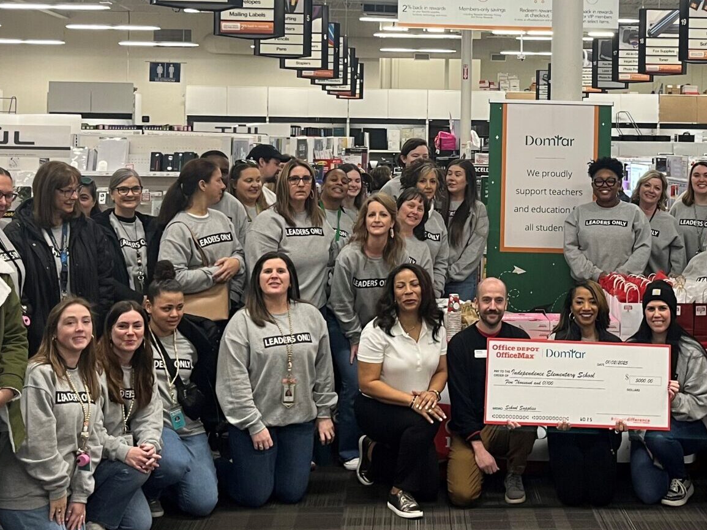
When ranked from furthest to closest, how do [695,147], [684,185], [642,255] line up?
[695,147] → [684,185] → [642,255]

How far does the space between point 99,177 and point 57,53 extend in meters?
23.2

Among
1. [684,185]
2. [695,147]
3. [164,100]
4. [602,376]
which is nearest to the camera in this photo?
[602,376]

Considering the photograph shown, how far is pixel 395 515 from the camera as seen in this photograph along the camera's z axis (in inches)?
199

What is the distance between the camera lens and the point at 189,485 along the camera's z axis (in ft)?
16.4

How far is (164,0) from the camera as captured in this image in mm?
10148

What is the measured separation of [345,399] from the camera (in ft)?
19.3

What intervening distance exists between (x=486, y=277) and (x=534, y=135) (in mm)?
899

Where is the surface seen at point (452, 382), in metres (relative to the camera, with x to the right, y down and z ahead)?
(0.46, 0.55, 5.16)

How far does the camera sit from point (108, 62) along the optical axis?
3031 centimetres

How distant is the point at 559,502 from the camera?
203 inches

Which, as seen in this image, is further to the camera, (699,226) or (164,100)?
(164,100)

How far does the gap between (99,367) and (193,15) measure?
25.4 m

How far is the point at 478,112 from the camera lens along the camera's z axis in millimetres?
26123

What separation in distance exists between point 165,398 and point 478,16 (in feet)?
23.2

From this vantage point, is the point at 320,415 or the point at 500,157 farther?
the point at 500,157

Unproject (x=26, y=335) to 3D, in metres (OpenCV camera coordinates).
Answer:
(-1.18, 0.25, 4.26)

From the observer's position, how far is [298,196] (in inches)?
234

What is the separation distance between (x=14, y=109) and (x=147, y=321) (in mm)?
19331

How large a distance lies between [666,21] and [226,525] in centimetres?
1284

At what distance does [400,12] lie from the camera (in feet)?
36.5

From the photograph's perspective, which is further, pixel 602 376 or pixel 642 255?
pixel 642 255

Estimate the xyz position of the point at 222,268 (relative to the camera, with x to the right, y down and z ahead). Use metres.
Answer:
(-0.64, 0.02, 5.68)
